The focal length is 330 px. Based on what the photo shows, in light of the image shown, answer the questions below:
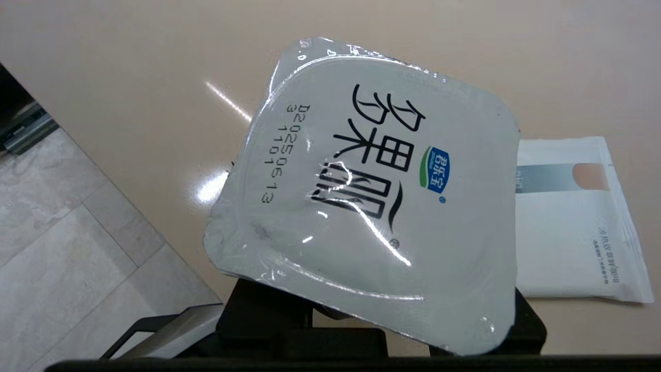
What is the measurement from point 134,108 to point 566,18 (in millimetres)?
326

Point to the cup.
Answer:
(372, 202)

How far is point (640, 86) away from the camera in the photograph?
232 mm

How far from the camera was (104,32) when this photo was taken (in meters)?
0.26

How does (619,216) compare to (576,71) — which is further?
(576,71)

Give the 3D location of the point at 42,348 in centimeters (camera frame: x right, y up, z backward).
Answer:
(-94.5, -52.9, -110.6)

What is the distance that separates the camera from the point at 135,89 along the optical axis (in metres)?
0.24

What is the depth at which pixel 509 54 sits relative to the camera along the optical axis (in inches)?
9.61

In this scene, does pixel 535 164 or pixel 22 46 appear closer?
pixel 535 164

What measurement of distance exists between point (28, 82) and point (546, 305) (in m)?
0.36

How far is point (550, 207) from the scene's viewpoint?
0.631ft

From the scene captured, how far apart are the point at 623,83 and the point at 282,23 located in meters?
0.25

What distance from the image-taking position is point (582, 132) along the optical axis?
21.9cm

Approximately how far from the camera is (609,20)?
0.26 meters

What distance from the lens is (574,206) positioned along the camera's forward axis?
19.1 cm

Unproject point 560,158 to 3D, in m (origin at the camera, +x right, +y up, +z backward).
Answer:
(0.141, 0.018, -0.204)

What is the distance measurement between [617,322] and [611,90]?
155 millimetres

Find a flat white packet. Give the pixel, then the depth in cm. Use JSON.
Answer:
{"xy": [572, 221], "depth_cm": 18.8}

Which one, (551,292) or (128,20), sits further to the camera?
(128,20)
